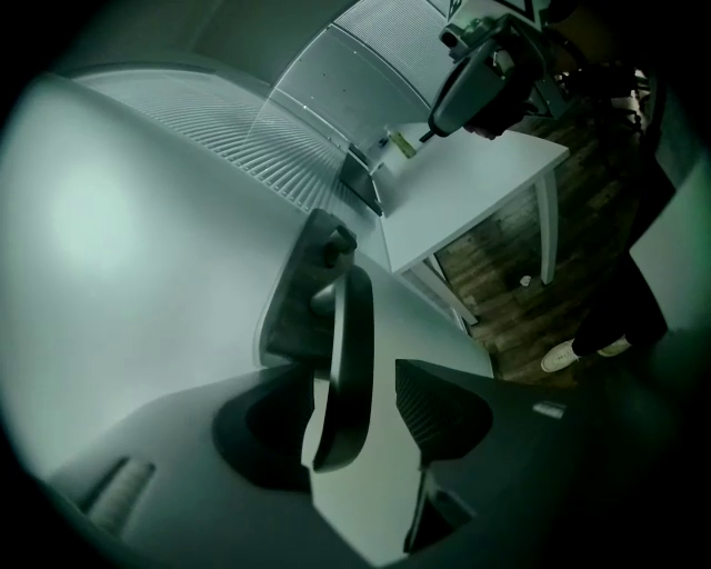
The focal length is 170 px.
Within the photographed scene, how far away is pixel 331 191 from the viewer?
54.7cm

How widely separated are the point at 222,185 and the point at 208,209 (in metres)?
0.082

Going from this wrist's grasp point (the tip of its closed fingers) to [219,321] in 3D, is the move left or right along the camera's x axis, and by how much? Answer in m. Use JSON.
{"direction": "left", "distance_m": 0.149}

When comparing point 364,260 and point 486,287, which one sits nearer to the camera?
point 364,260

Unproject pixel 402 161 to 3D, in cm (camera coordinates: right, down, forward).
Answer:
(27.4, -69.3, 83.5)

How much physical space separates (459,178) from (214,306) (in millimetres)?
659

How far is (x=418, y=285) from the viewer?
1.806ft

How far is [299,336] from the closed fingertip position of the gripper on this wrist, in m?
0.051

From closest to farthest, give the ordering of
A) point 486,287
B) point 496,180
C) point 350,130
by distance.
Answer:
point 496,180 < point 486,287 < point 350,130

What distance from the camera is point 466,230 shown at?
0.369 meters

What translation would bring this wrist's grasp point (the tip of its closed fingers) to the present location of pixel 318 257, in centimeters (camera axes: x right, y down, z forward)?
(-4.0, -7.4, 3.1)

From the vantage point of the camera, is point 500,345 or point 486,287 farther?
point 486,287

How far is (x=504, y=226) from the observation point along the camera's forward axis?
35.38 inches

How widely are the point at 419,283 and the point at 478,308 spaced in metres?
0.628

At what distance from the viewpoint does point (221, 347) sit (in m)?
0.133

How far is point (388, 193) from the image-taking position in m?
0.771

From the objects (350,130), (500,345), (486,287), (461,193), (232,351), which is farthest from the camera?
(350,130)

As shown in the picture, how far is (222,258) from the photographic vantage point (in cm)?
17.8

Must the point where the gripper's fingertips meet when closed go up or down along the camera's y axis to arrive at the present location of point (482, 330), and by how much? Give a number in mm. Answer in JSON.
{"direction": "down", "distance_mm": 229}

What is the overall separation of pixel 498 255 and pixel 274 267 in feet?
4.049

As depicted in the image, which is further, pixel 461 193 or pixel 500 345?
pixel 500 345

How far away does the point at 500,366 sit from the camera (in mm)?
642

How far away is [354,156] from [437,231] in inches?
52.38

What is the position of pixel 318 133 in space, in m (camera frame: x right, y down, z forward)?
(-0.277, -1.099, 0.999)

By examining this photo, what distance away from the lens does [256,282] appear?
196mm

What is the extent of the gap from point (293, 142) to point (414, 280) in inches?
30.39

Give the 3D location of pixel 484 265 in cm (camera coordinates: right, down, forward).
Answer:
(84.7, -10.4, 93.6)
